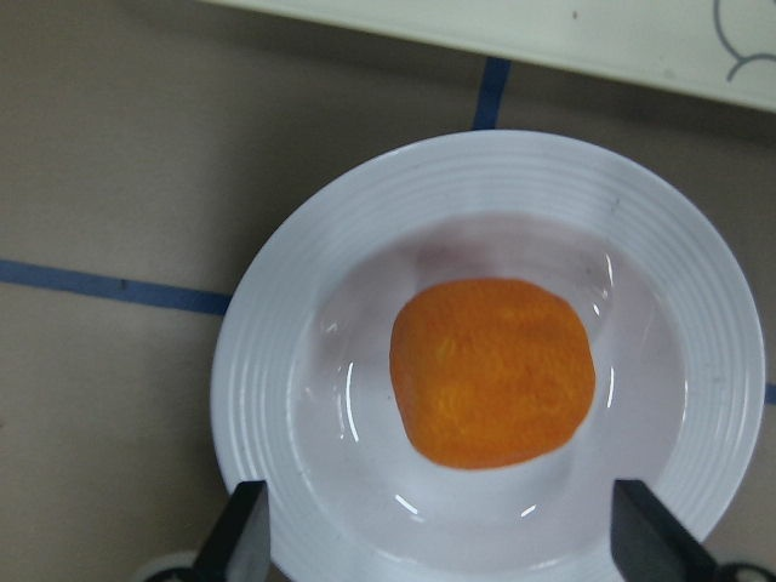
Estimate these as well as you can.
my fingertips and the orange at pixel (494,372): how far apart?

4.3 cm.

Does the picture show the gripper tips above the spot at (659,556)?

Yes.

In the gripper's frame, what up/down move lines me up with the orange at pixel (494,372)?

Up by 3.0 cm.

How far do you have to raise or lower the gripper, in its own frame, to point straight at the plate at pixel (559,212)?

Up by 8.1 cm.

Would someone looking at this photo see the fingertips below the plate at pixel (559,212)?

Yes.

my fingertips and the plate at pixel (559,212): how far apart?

11.4 cm.

